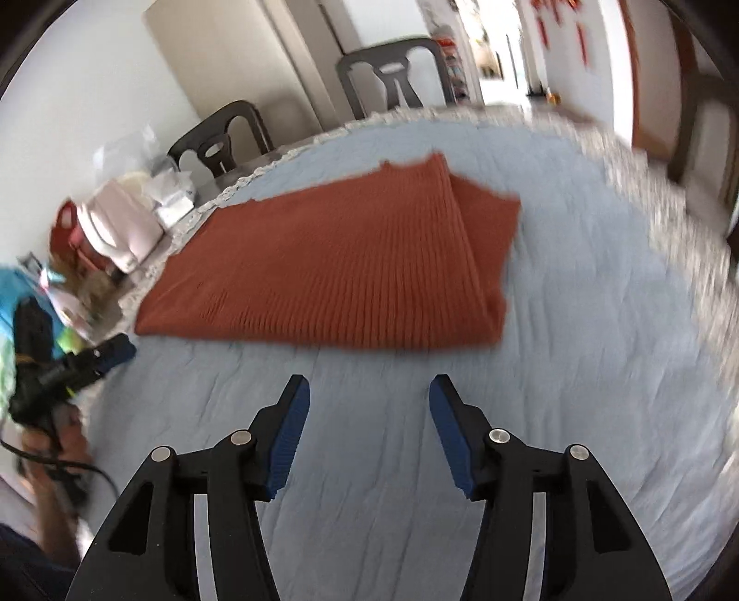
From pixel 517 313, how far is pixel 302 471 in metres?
0.13

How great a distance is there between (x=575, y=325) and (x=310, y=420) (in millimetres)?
136

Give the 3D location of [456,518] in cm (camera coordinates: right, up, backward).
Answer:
(3.3, -7.6, -8.1)

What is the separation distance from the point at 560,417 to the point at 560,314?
51 millimetres

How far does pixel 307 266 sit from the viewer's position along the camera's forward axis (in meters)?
0.19

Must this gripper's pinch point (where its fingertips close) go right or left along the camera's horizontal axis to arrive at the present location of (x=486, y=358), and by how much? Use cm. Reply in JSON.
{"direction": "right", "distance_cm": 5.2}

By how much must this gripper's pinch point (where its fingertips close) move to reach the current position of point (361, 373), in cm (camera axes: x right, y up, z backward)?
(-0.3, 0.7, -0.6)

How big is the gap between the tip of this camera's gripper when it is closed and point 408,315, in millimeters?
40

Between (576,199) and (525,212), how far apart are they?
49 millimetres

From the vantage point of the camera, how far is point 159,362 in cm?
19.9

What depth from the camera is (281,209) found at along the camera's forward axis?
0.27 meters

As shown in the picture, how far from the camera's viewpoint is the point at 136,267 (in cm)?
44.2

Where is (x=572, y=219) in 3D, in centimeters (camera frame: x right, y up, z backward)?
(13.8, 6.2, -14.8)

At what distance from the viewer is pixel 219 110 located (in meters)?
0.59

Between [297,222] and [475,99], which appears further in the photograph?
[475,99]

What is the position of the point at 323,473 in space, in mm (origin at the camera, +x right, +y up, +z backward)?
(-19, -71, -111)

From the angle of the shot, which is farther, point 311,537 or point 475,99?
point 475,99

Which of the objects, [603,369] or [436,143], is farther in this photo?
[436,143]

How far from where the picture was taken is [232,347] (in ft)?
0.58

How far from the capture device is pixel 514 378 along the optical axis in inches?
4.24

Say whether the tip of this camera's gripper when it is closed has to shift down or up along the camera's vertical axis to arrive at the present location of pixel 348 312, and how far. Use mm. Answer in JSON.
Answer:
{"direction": "up", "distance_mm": 36}

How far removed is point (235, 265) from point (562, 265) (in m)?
0.24

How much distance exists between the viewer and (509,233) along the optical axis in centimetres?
14.2

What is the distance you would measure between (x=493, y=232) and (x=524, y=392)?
9.1 centimetres

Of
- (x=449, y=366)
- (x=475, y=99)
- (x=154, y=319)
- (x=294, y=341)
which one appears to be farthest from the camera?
(x=475, y=99)

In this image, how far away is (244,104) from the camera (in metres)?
0.58

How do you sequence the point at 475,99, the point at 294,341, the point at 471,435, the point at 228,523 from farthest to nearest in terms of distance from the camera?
the point at 475,99, the point at 294,341, the point at 471,435, the point at 228,523
